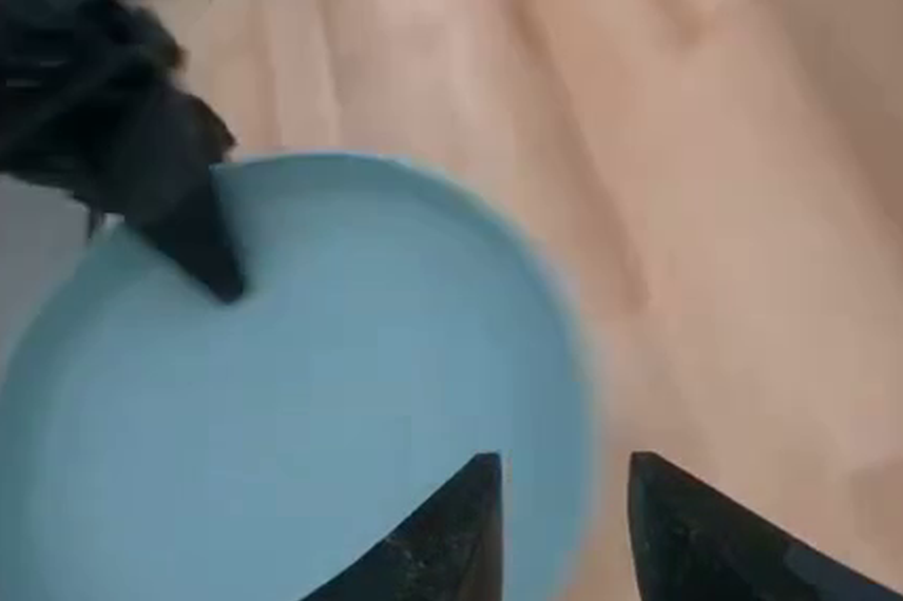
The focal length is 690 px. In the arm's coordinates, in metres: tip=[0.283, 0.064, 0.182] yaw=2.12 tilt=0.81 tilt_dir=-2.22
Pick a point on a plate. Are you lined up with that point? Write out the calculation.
Plate: at (292, 399)
Where the gripper would land if lowered straight down: (709, 572)
Gap right in the image ≈ -0.126 m
Gap up in the image ≈ 0.053 m
Image right, in the arm's axes = (cos(yaw), sin(yaw)) = (cos(2.12), sin(2.12)) = (-0.522, 0.853)
Image up, in the arm's axes = (-sin(yaw), cos(yaw)) = (-0.853, -0.522)
Move = gap right * image right + gap up * image up = -0.126 * (-0.522, 0.853) + 0.053 * (-0.853, -0.522) = (0.021, -0.135) m
New position = tip + move = (0.283, 0.064) + (0.021, -0.135) = (0.304, -0.071) m
Length of the move = sqrt(0.021^2 + (-0.135)^2) = 0.137 m
Lined up (within 0.02 m)? 0.137 >= 0.02, so no
